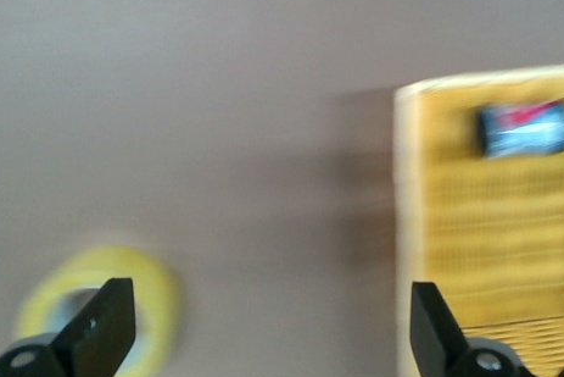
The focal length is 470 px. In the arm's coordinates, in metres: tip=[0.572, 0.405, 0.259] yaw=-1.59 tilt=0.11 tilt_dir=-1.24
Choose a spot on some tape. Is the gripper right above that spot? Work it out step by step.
Tape: at (162, 306)
Where the gripper would land: (263, 163)
Gap right in the picture ~ -0.093 m
Gap up in the picture ~ -0.125 m
Picture right, in the arm's axes = (cos(yaw), sin(yaw)) = (cos(-1.59), sin(-1.59)) = (-0.019, -1.000)
Picture up, in the arm's axes = (-sin(yaw), cos(yaw)) = (1.000, -0.019)
Move = gap right * picture right + gap up * picture up = -0.093 * (-0.019, -1.000) + (-0.125) * (1.000, -0.019) = (-0.123, 0.095) m
Target = tip + move = (0.572, 0.405) + (-0.123, 0.095) = (0.449, 0.500) m
Distance to move = sqrt((-0.123)**2 + 0.095**2) = 0.155 m
Lined up (within 0.02 m)? 0.155 >= 0.02, so no
